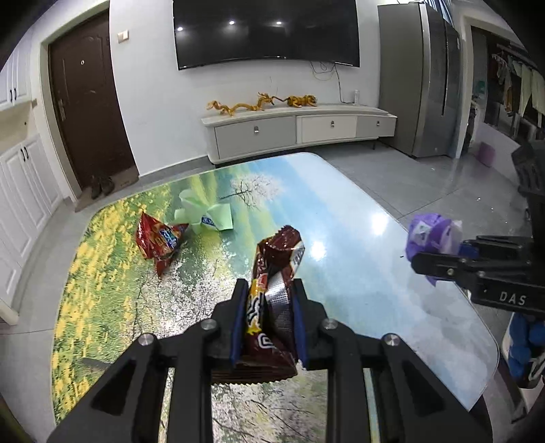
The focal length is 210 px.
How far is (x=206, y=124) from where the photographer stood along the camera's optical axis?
1.14 meters

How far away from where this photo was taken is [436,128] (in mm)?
1460

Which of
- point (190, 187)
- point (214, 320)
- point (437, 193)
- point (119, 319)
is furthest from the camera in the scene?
point (437, 193)

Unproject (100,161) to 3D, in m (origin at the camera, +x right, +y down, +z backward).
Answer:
(-1.813, -0.737, -1.610)

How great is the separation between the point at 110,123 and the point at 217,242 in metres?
2.19

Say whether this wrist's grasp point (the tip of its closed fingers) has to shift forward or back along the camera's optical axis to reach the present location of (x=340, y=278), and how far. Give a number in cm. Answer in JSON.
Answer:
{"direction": "forward", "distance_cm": 9.9}

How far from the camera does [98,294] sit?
21.8 centimetres

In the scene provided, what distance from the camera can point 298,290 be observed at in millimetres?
104

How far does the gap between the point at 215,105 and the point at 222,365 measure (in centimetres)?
146.8

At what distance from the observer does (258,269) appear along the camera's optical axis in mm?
120

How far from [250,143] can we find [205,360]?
142.3 centimetres

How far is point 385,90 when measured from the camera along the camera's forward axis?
1581mm

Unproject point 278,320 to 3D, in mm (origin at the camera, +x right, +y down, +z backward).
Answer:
(4, 45, -96)

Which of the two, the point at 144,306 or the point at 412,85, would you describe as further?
the point at 412,85

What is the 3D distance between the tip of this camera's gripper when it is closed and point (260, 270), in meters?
0.02

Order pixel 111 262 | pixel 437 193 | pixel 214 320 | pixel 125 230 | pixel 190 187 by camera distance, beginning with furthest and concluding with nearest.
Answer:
pixel 437 193
pixel 190 187
pixel 125 230
pixel 111 262
pixel 214 320

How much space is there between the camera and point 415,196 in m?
1.16

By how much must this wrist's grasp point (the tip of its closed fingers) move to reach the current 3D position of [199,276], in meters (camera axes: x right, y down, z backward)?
(-0.086, 0.023, -0.112)

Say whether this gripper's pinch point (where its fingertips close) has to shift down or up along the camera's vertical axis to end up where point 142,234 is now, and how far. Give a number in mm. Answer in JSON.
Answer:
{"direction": "up", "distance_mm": 28}

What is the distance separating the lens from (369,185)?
49.45 inches

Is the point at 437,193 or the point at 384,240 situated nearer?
the point at 384,240

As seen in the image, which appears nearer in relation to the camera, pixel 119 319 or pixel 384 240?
pixel 119 319

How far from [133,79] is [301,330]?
5.533 feet

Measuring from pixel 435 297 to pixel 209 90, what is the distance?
1.64 m

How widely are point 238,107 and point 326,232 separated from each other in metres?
1.40

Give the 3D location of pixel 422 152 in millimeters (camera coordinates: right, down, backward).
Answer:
(1554, -783, -1596)

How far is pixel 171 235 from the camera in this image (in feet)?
0.88
